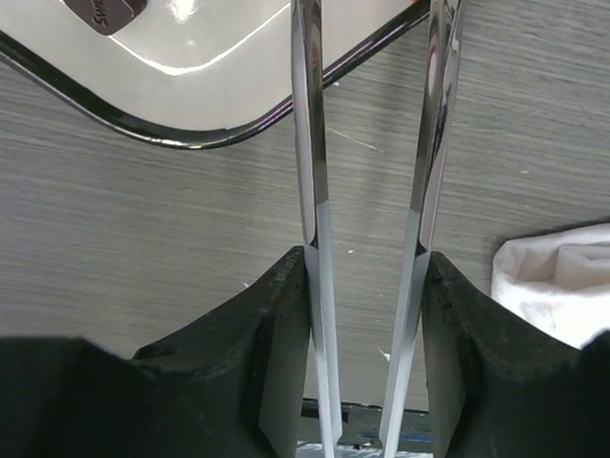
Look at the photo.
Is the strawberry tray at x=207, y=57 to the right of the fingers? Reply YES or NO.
NO.
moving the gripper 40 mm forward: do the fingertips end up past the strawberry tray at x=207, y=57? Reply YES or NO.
NO.
